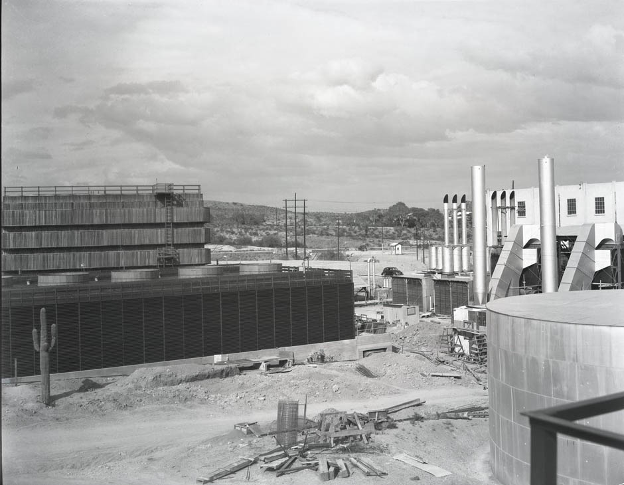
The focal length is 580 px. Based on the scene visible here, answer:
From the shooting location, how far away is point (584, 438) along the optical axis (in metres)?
3.31

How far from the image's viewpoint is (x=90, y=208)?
2229 inches

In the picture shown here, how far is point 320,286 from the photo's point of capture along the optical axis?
4006cm

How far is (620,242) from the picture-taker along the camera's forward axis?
3747cm

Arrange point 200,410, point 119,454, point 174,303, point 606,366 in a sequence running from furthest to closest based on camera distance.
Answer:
point 174,303
point 200,410
point 119,454
point 606,366

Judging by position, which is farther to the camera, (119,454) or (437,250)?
(437,250)

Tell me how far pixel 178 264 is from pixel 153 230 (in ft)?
14.2

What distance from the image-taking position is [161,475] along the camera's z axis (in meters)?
20.5

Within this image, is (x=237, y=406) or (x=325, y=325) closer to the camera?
(x=237, y=406)

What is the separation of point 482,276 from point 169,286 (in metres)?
23.3

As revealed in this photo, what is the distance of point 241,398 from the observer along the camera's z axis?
95.5 ft

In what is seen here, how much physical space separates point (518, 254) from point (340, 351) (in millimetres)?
15453

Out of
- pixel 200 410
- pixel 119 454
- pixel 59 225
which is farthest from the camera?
pixel 59 225

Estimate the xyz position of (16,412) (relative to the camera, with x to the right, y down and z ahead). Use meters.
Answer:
(-12.89, 7.44, 25.31)

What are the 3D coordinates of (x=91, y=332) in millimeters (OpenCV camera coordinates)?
(-12226, 4982, 32094)

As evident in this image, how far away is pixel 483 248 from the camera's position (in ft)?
144

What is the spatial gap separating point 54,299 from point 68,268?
2638 centimetres

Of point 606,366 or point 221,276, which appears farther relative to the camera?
point 221,276

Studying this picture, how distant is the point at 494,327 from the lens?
18797mm

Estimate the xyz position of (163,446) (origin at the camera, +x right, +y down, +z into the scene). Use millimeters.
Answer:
(-5901, 8119, 23047)

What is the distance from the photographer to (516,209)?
47500 mm

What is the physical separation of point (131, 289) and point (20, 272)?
26.0 m

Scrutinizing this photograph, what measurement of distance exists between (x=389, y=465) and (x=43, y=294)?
20653mm
